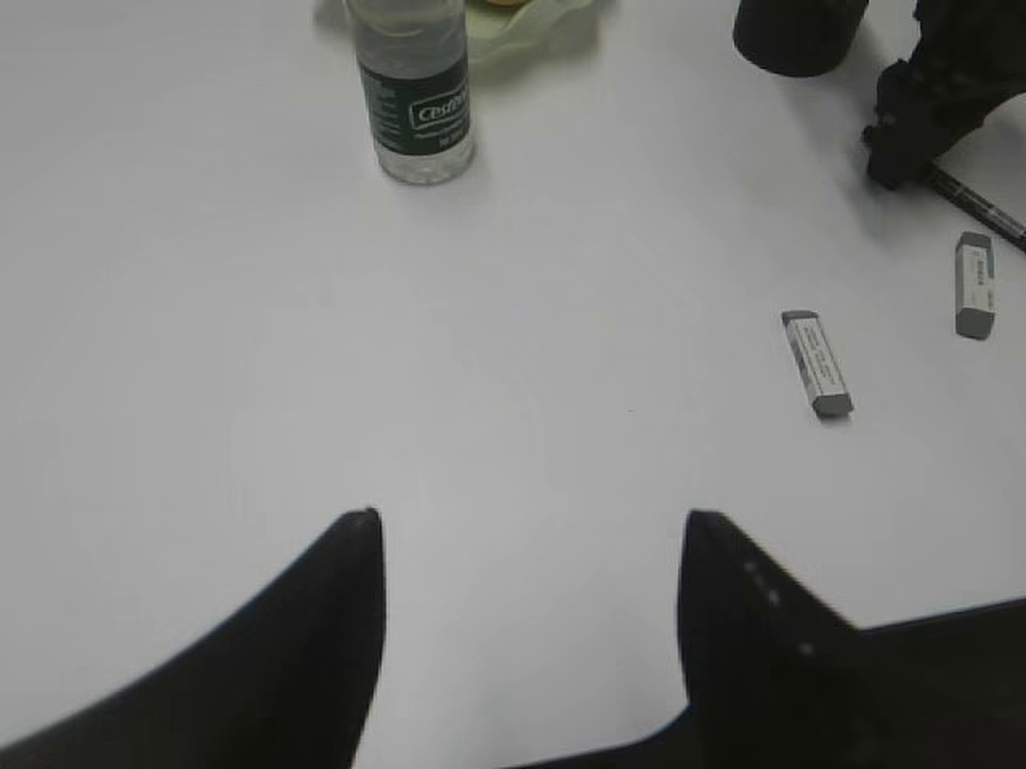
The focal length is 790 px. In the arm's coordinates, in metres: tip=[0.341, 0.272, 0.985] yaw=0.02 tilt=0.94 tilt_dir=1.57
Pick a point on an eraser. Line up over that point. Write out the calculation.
Eraser: at (813, 356)
Going straight down, the gripper lands at: (505, 758)
Error right in the picture ≈ 0.151 m
Error up in the picture ≈ 0.180 m
Picture right, in the arm's axes = (cos(yaw), sin(yaw)) = (cos(0.02), sin(0.02)) = (1.000, 0.020)
Picture up, in the arm's axes = (-sin(yaw), cos(yaw)) = (-0.020, 1.000)
Move = error right * picture right + error up * picture up = 0.151 * (1.000, 0.020) + 0.180 * (-0.020, 1.000) = (0.147, 0.183) m
Target = tip + move = (0.341, 0.272) + (0.147, 0.183) = (0.488, 0.455) m
Distance to move = sqrt(0.147^2 + 0.183^2) = 0.235 m
Lined up to begin with (within 0.02 m)? 0.235 >= 0.02, so no
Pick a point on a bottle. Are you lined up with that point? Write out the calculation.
Bottle: at (411, 40)
Going straight down, the gripper lands at: (505, 758)
Error right in the picture ≈ -0.052 m
Error up in the picture ≈ 0.304 m
Picture right, in the arm's axes = (cos(yaw), sin(yaw)) = (cos(0.02), sin(0.02)) = (1.000, 0.020)
Picture up, in the arm's axes = (-sin(yaw), cos(yaw)) = (-0.020, 1.000)
Move = error right * picture right + error up * picture up = -0.052 * (1.000, 0.020) + 0.304 * (-0.020, 1.000) = (-0.058, 0.303) m
Target = tip + move = (0.341, 0.272) + (-0.058, 0.303) = (0.283, 0.575) m
Distance to move = sqrt((-0.058)^2 + 0.303^2) = 0.309 m
Lined up (within 0.02 m)? 0.309 >= 0.02, so no
